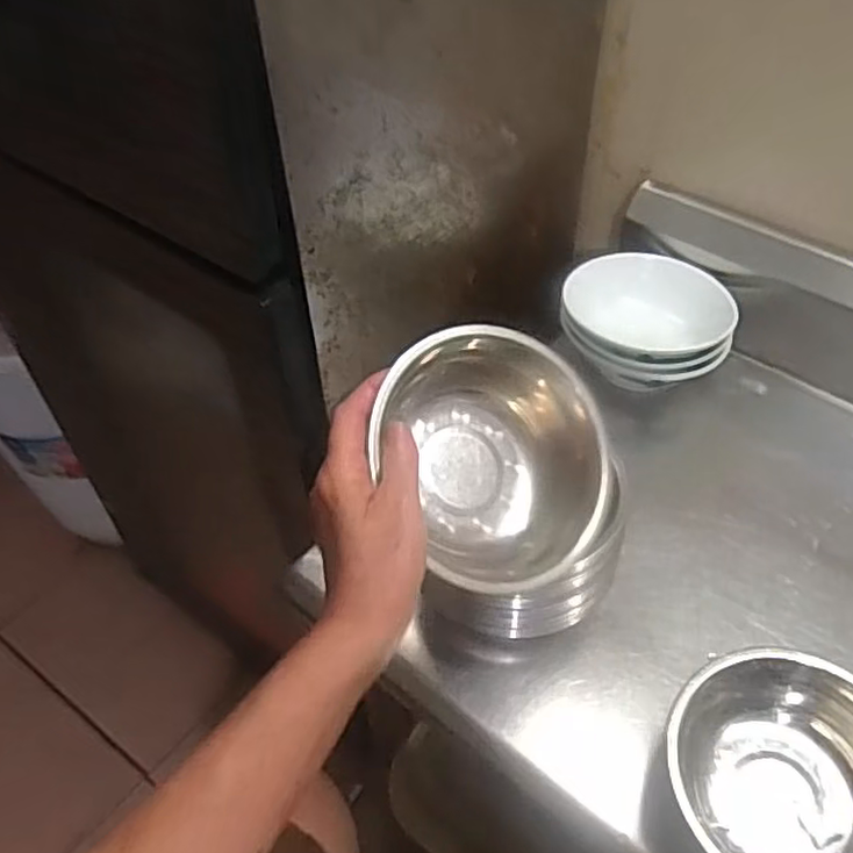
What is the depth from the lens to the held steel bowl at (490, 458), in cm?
45.3
